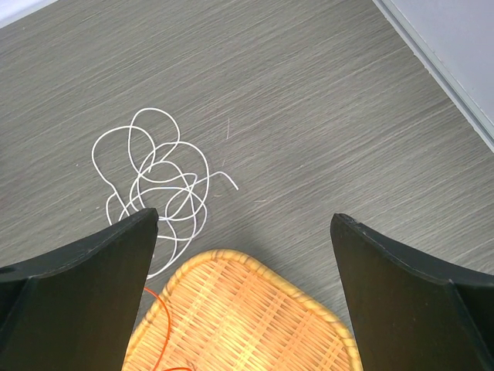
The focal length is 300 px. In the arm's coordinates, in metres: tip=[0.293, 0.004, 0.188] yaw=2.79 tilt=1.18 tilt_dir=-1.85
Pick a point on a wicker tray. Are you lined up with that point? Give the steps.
Wicker tray: at (241, 318)
Going straight down, the gripper lands at: (271, 251)
Error right in the image ≈ -0.029 m
Error up in the image ≈ -0.065 m
Image right, in the arm's axes = (cos(yaw), sin(yaw)) = (cos(2.79), sin(2.79)) = (-0.939, 0.344)
Image up, in the arm's axes = (-sin(yaw), cos(yaw)) = (-0.344, -0.939)
Move = error right * image right + error up * image up = -0.029 * (-0.939, 0.344) + (-0.065) * (-0.344, -0.939) = (0.050, 0.051) m
Goal = tip + move = (0.293, 0.004) + (0.050, 0.051) = (0.343, 0.055) m
Distance to move = sqrt(0.050^2 + 0.051^2) = 0.071 m
Lined up (within 0.02 m)? 0.071 >= 0.02, so no
